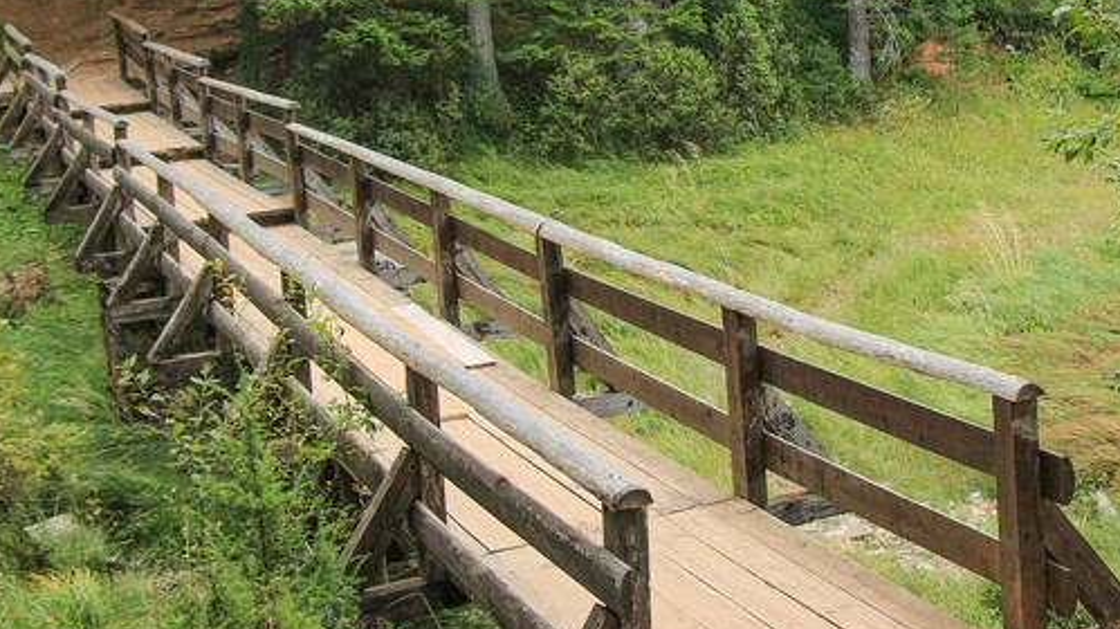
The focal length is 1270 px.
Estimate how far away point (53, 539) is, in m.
7.121
